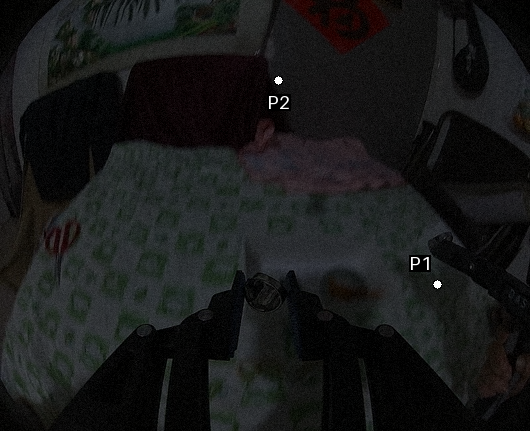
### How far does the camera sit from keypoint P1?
~26.5 cm

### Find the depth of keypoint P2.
~60.3 cm

